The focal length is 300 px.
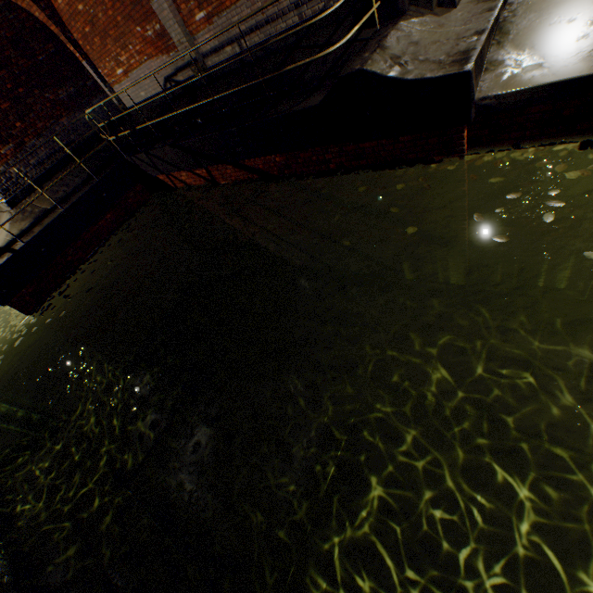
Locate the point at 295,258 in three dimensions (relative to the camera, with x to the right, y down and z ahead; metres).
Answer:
(-0.04, -1.16, 8.91)

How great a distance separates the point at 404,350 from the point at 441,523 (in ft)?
10.5

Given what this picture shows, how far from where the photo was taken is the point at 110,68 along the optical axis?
9.34 meters

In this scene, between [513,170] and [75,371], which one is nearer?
[513,170]

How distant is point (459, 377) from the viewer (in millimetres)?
6117

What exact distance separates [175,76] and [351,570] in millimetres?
12345

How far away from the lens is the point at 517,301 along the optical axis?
5848mm

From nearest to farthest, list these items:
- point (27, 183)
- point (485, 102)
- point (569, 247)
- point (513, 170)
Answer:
point (485, 102) → point (513, 170) → point (569, 247) → point (27, 183)

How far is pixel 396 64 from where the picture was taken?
404cm

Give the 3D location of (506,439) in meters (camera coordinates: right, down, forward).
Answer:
(3.77, 2.57, 5.32)

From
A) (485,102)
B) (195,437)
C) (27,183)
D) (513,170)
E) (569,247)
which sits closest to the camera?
(485,102)

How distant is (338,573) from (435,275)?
603 centimetres

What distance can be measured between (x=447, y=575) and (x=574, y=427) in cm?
320

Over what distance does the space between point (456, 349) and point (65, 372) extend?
14578 millimetres

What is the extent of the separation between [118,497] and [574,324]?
36.5 ft

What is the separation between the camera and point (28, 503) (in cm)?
838

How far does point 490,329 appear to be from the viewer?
6.11 meters

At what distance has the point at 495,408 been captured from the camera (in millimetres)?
5578

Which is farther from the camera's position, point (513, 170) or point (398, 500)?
point (398, 500)

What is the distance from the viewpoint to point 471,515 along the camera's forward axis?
505 centimetres

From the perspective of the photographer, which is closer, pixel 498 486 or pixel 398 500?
pixel 498 486

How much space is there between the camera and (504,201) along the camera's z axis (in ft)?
15.7

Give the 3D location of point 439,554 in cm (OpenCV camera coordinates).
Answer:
(238, 429, 493)
